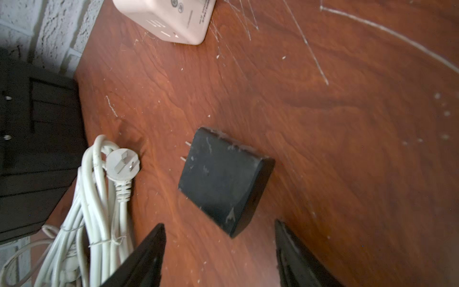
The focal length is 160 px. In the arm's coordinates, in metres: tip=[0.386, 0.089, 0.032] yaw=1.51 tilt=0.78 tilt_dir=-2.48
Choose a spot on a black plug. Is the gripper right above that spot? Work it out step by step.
Black plug: at (223, 179)
Going straight down, the gripper lands at: (223, 233)
Offset right in the image ≈ 0.001 m
Offset up in the image ≈ 0.029 m
Image right, in the arm's axes = (cos(yaw), sin(yaw)) = (cos(1.51), sin(1.51)) = (0.061, 0.998)
Image up, in the arm's axes = (-sin(yaw), cos(yaw)) = (-0.998, 0.061)
Move = offset right × image right + offset up × image up = 0.001 × (0.061, 0.998) + 0.029 × (-0.998, 0.061) = (-0.029, 0.003) m
Goal = tip + move = (0.386, 0.089) + (-0.029, 0.003) = (0.357, 0.092) m
Distance to move = √((-0.029)² + 0.003²) = 0.029 m
Lined up (within 0.02 m)? 0.029 ≥ 0.02, so no
